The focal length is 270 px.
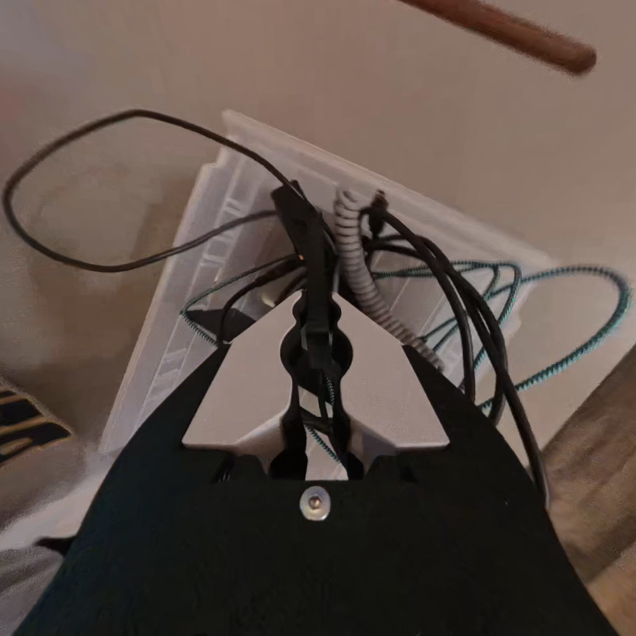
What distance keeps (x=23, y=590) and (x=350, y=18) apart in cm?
60.0

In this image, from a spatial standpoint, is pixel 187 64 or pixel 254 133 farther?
pixel 187 64

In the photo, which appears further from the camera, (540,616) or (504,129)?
(504,129)

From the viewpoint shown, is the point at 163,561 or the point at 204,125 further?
the point at 204,125

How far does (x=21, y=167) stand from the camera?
32.9 cm

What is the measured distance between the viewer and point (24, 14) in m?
0.301

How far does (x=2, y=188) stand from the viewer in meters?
0.339

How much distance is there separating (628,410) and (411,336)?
3.786 feet

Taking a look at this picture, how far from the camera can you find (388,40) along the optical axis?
0.231 metres

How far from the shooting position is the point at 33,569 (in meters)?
0.265

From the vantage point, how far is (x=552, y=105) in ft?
0.696

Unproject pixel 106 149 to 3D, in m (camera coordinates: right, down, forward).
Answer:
(-0.239, -0.190, 0.301)

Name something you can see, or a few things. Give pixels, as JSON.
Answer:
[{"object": "teal braided cable", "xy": [623, 301]}, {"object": "thin black USB cable", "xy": [311, 275]}, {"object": "grey coiled cord", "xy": [354, 261]}, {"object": "clear plastic bin", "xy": [192, 275]}]

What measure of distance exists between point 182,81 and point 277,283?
8.96 inches

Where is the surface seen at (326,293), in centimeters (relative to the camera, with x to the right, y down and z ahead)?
(0.4, -1.2, 13.2)

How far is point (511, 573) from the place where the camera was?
0.042 meters

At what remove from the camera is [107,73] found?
0.289m

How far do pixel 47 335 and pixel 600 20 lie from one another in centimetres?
63.9
